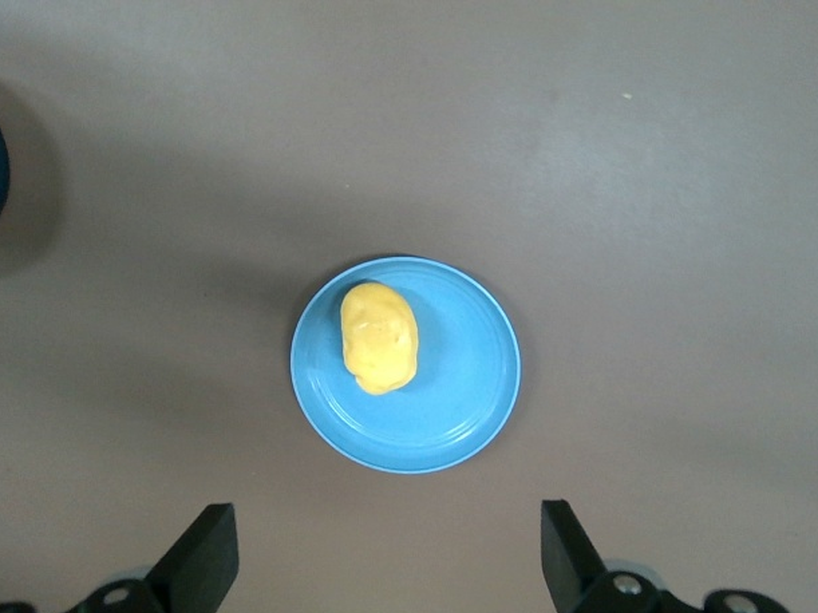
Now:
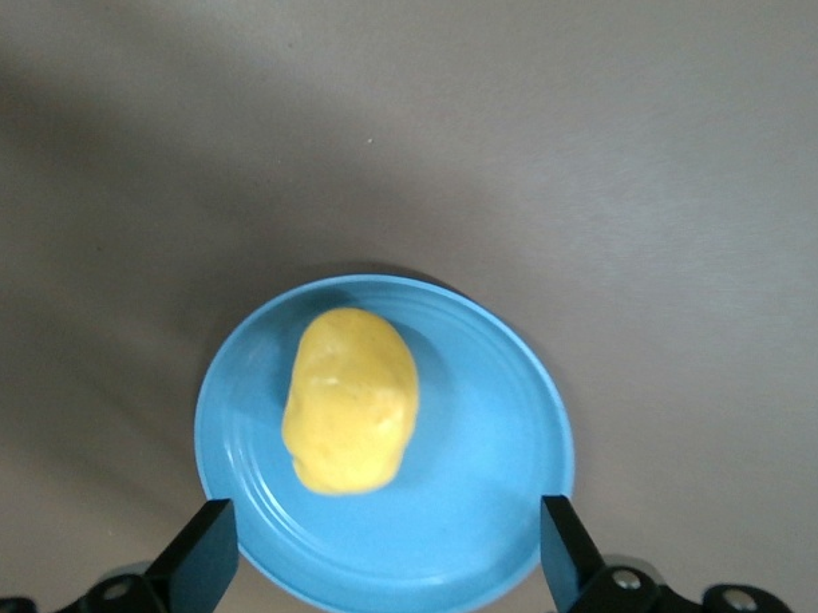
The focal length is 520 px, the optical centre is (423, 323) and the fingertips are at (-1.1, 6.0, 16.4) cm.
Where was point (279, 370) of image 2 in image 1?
[332, 335]
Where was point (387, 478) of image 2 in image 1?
[411, 375]
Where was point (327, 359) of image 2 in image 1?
[359, 313]
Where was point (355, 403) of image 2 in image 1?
[381, 332]
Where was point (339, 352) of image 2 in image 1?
[365, 307]
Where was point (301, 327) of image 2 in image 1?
[339, 303]
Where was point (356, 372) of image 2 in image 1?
[377, 315]
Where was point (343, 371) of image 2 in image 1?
[369, 317]
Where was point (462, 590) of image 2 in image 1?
[470, 444]
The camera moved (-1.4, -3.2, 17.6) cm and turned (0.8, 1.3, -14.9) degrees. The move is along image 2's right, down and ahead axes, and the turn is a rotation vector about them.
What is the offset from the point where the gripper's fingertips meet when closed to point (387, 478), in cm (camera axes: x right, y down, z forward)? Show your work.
Match in image 1: (411, 375)
Lens distortion: small
Corrected for the turn = (411, 375) rotated by (-0.8, -1.3, 14.9) degrees = (385, 376)
Shift in y = 376 - 478 = -102 px
Pixels from centre = 376 - 323 = 53 px
Depth = (focal length * move down - pixels from centre * move ahead) / shift = (520 * (-3.2) - 53 * 17.6) / (-102) = (-1664 - 932.8) / (-102) = -2596.8 / (-102) = 25.5 cm
Right of the camera = (x - centre x) * depth / focal length = (387 - 423) * 25.5 / 520 = -1.8 cm
Down from the camera = (y - centre y) * depth / focal length = (478 - 323) * 25.5 / 520 = 7.6 cm
Offset = (right, down, depth) - fingertips = (-1.8, 7.6, 25.5) - (-1.1, 6.0, 16.4) = (-0.7, 1.6, 9.1) cm
Would closing now pinch that exact spot? no
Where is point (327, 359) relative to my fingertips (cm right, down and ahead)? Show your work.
Match in image 1: (359, 313)
Lens distortion: small
Corrected for the turn = (359, 313) rotated by (-0.8, -1.3, 14.9) degrees = (351, 302)
Shift in y = 302 - 359 = -57 px
Pixels from centre = 302 - 323 = -21 px
Depth = (focal length * move down - pixels from centre * move ahead) / shift = (520 * (-3.2) - (-21) * 17.6) / (-57) = (-1664 - (-369.6)) / (-57) = -1294.4 / (-57) = 22.7 cm
Right of the camera = (x - centre x) * depth / focal length = (327 - 423) * 22.7 / 520 = -4.2 cm
Down from the camera = (y - centre y) * depth / focal length = (359 - 323) * 22.7 / 520 = 1.6 cm
Offset = (right, down, depth) - fingertips = (-4.2, 1.6, 22.7) - (-1.1, 6.0, 16.4) = (-3.1, -4.4, 6.3) cm
Would closing now pinch that exact spot? no
